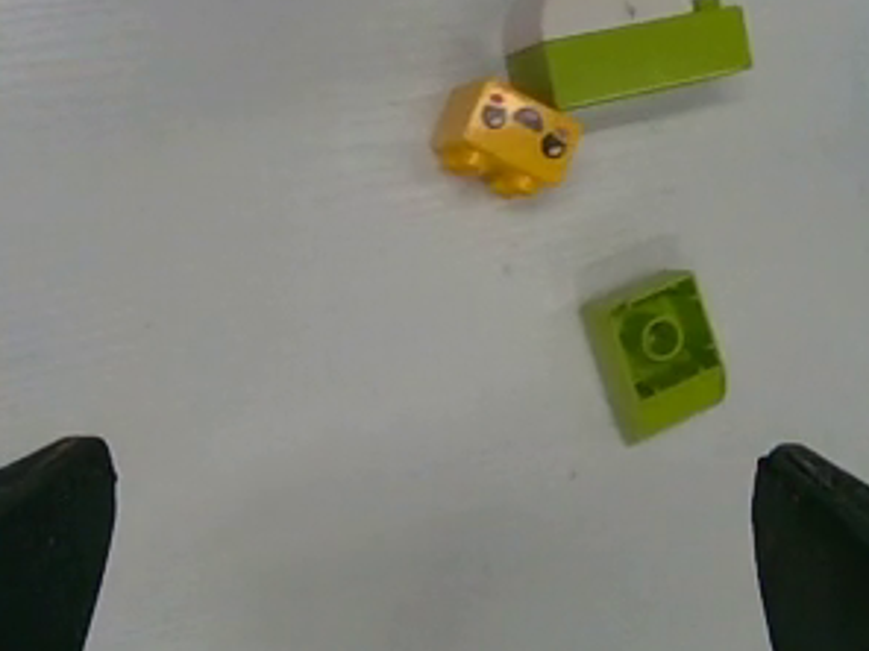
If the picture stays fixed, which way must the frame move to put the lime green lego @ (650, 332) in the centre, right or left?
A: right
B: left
A
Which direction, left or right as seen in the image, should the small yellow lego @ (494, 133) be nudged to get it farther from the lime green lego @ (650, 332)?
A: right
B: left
B
